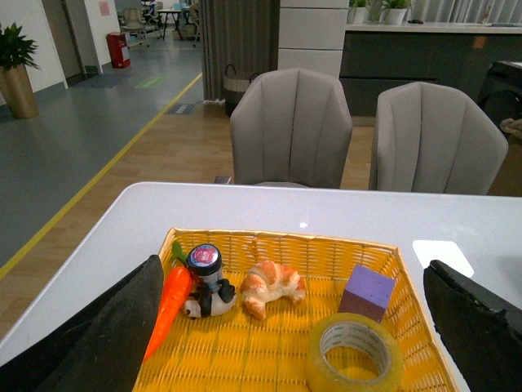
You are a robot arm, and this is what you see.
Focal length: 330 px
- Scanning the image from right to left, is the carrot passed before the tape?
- No
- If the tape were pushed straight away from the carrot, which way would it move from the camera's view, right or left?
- Right
